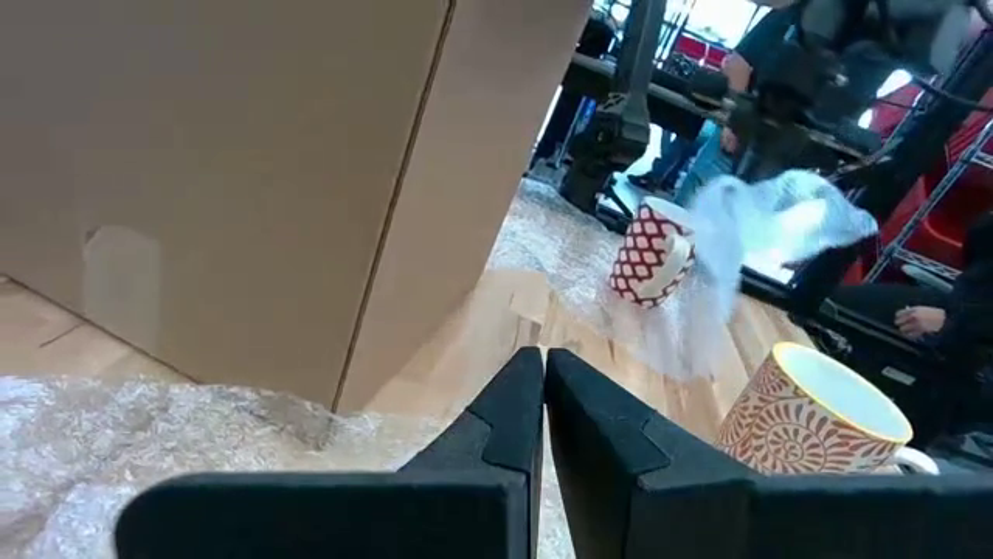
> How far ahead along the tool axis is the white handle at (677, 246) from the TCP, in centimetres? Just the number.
36.7
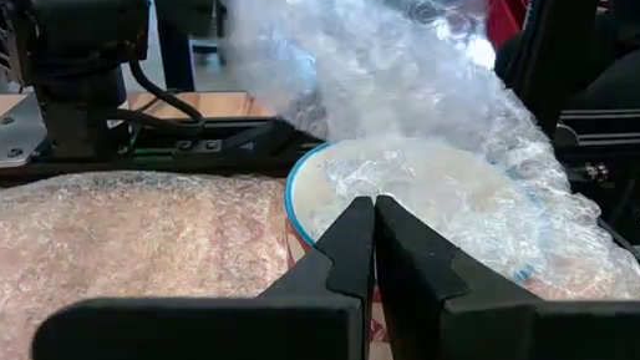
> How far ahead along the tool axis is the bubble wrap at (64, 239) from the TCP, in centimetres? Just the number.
11.3
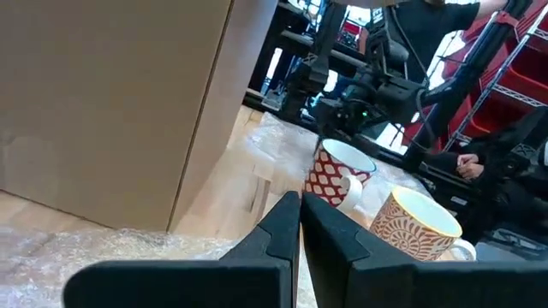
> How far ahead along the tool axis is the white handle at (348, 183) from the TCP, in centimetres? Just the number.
21.8
